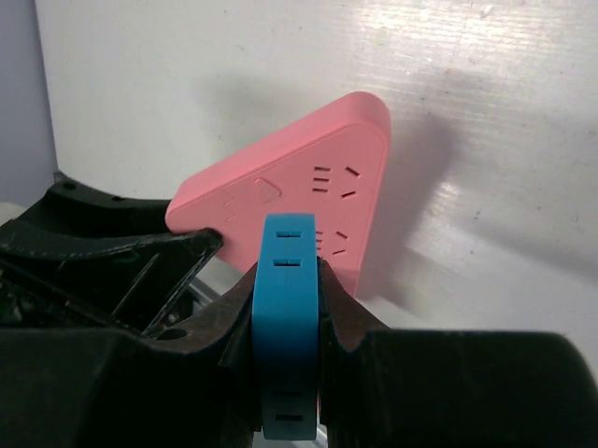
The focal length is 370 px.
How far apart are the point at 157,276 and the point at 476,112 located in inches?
7.88

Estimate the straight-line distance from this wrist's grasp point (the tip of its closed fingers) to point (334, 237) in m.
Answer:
0.06

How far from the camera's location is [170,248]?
0.687 feet

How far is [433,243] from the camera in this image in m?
0.22

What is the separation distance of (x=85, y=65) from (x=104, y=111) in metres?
0.07

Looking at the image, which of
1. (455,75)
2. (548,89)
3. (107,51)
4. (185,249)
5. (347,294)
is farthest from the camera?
(107,51)

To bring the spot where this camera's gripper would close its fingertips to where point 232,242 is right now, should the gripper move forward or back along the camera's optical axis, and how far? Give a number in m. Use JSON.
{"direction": "forward", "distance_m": 0.066}

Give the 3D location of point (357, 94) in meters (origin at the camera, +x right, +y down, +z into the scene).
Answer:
(0.024, -0.060, 0.171)

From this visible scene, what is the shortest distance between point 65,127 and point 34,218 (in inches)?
15.92

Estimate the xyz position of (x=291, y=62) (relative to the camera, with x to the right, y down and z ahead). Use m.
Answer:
(-0.010, -0.112, 0.254)

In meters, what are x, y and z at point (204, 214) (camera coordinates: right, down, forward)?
(-0.056, -0.004, 0.203)

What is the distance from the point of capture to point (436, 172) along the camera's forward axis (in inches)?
8.23

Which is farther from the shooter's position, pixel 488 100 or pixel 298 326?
pixel 488 100

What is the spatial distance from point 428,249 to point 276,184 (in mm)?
105

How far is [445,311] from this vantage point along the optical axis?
8.91 inches

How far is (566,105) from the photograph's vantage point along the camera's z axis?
16.4cm

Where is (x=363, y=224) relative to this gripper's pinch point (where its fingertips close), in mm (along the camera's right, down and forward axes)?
(36, -17, 47)

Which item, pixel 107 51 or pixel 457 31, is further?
pixel 107 51

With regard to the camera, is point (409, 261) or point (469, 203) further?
point (409, 261)

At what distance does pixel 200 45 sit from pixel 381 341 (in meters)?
0.34

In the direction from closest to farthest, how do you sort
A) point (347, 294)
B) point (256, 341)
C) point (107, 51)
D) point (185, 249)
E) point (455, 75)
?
point (256, 341)
point (347, 294)
point (455, 75)
point (185, 249)
point (107, 51)

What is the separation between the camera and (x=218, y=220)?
0.672 feet

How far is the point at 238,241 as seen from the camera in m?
0.21

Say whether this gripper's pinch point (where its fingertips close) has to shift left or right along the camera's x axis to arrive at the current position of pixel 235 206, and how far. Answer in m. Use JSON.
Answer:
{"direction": "left", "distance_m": 0.032}

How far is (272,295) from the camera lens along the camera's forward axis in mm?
91

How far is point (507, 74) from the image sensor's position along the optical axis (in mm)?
175

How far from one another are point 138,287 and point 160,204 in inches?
2.20
